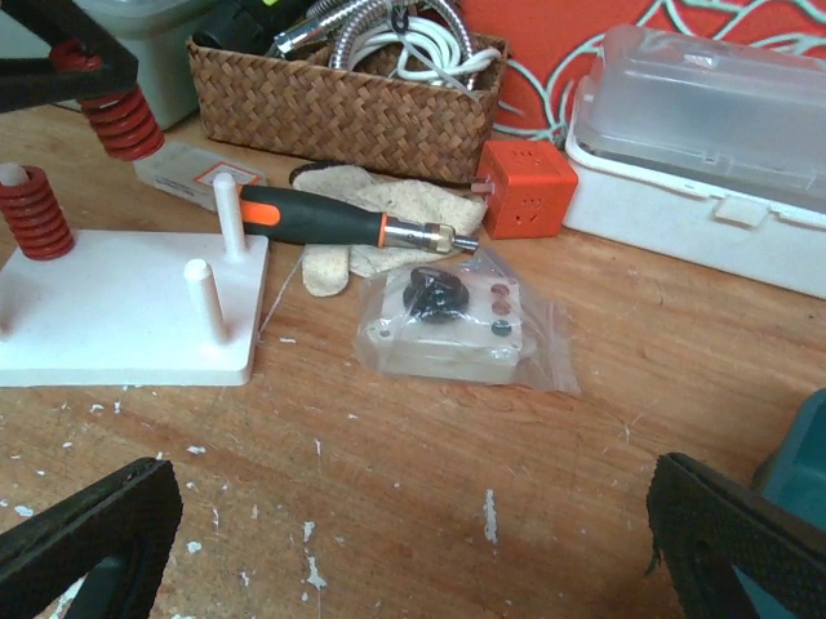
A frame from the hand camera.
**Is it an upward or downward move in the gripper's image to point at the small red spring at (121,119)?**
Up

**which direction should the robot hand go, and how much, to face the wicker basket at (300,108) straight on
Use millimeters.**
Left by 99 mm / up by 32 mm

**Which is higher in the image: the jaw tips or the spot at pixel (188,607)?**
The jaw tips

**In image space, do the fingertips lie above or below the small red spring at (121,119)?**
Below

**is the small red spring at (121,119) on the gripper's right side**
No

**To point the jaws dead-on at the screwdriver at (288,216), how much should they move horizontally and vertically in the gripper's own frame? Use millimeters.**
Left by 89 mm / down by 28 mm

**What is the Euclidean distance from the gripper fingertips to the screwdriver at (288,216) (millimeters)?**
About 283 mm

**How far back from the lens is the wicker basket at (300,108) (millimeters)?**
About 418 mm

